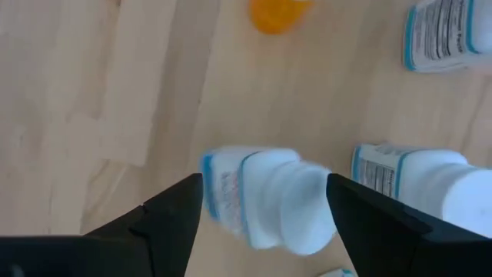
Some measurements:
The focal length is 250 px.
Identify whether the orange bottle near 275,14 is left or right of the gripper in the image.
Right, I think.

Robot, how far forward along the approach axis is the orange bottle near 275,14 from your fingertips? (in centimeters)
I'd say 9.6 centimeters.

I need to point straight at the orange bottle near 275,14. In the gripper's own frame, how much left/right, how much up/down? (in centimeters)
Go 1.0 centimeters right and 7.8 centimeters up.

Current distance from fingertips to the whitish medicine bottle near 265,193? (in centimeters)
Distance is 1.0 centimeters.

